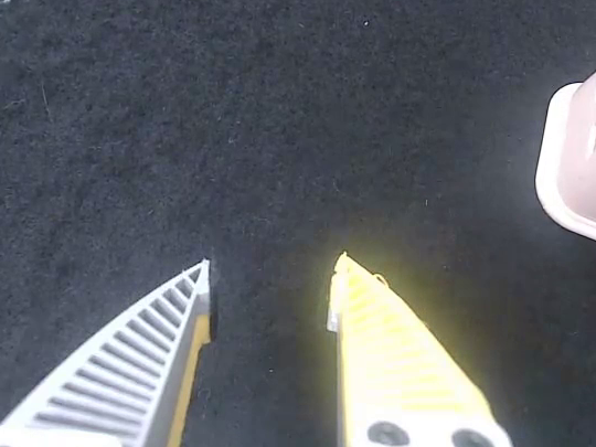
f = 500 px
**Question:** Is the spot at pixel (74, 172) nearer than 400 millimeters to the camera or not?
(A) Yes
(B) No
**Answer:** (A) Yes

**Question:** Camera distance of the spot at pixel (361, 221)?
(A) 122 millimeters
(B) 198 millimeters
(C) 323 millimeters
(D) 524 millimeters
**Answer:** (B) 198 millimeters

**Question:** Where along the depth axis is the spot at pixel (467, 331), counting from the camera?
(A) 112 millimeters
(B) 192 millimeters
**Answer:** (B) 192 millimeters

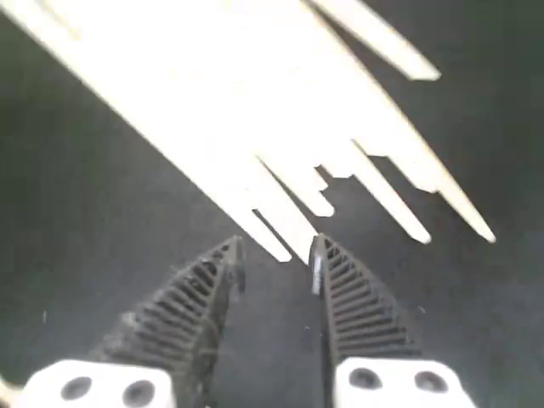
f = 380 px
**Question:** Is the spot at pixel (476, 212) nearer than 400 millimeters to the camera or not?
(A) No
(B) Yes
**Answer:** (B) Yes

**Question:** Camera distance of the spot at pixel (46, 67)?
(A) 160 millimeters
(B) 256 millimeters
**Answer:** (A) 160 millimeters

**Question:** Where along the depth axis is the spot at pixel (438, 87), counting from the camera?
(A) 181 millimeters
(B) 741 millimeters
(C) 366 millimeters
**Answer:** (A) 181 millimeters

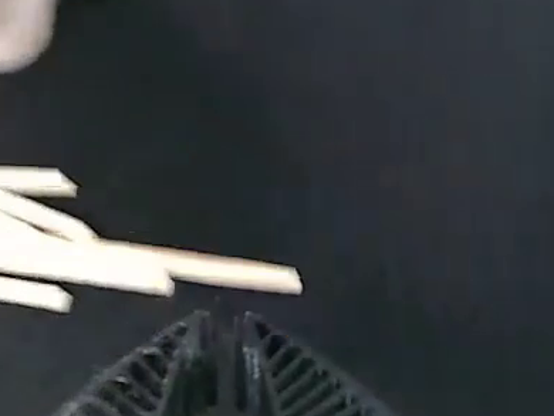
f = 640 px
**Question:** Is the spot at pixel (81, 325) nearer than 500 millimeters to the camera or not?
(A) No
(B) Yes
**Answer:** (B) Yes

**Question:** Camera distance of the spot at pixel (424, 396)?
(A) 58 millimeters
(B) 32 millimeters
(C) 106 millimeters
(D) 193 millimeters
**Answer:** (D) 193 millimeters

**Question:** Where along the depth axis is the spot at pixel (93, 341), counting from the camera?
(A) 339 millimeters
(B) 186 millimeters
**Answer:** (B) 186 millimeters

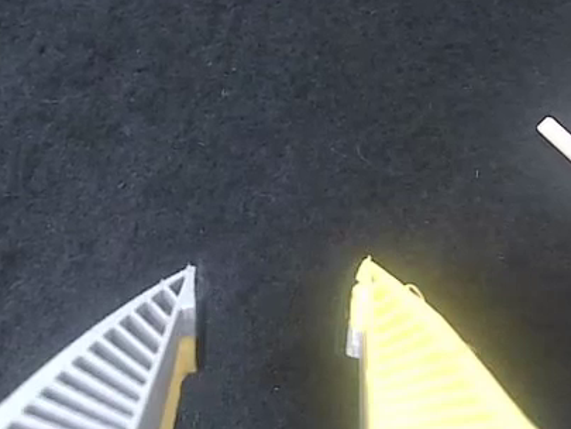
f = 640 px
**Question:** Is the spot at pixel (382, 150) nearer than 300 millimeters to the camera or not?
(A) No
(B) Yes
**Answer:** (B) Yes

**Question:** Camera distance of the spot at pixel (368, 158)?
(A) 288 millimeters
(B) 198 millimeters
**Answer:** (B) 198 millimeters

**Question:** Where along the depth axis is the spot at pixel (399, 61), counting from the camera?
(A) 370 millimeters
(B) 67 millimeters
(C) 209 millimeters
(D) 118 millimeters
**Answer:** (C) 209 millimeters

